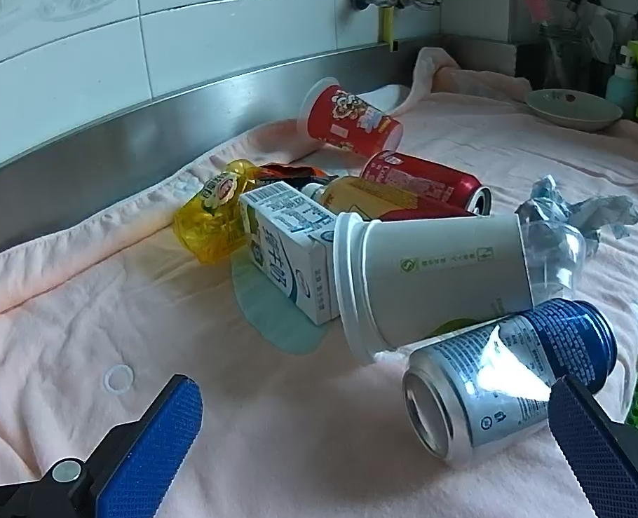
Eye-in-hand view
Tell me how far it is between the white paper cup near (428,282) and the spot at pixel (52,480). (in millimetres) Roughly is fine.
=> 184mm
Relative to the red can near (425,183), how far back does the red cup near (351,120) sit, in millimetres? Roughly is fine.
=> 155mm
How far away from the viewer does the pink towel near (302,506) sit, in millimetres? Roughly is fine.
=> 193mm
What's the length of the vector from the pink towel near (302,506) to the milk carton near (292,254), in millimetres? Roughly is fine.
=> 160mm
What's the camera depth reading for the white paper cup near (428,282), in millimetres? Roughly is fine.
=> 210mm
Which is farther from the spot the photo was taken from, the milk carton near (292,254) or the yellow wrapper near (218,212)?
=> The yellow wrapper
The spot at pixel (52,480) or the spot at pixel (465,374): which one is farther away from the camera?
=> The spot at pixel (465,374)
